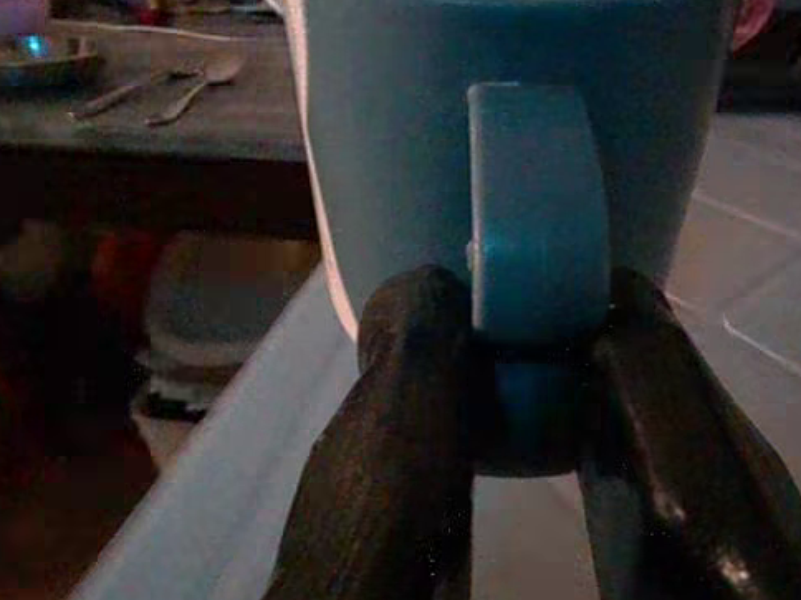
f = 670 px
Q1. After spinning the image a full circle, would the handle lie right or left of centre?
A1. right

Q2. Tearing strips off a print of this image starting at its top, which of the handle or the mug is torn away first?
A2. the mug

